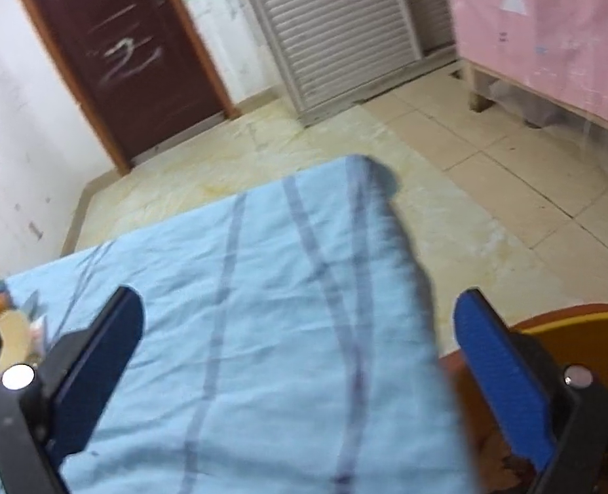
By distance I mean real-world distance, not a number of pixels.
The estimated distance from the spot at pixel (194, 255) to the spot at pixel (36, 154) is 2.3 m.
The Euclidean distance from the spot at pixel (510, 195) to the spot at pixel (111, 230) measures 1.9 m.
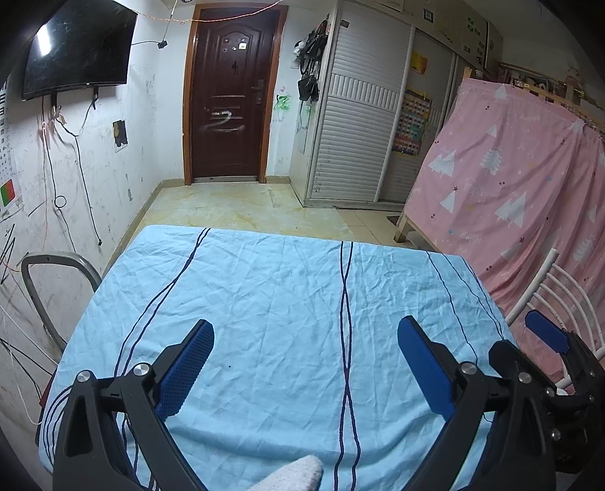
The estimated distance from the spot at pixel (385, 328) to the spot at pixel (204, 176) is 2.6 m.
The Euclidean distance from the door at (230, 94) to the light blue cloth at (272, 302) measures 2.4 m.
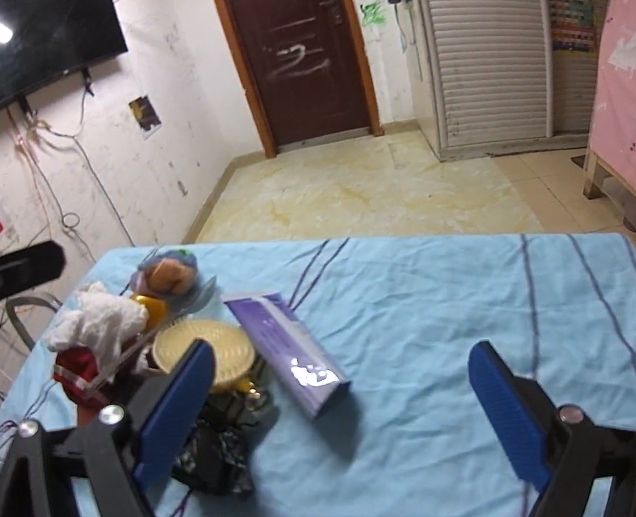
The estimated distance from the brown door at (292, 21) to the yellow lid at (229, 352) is 2.4 m.
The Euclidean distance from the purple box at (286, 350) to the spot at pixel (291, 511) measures 0.1 m.
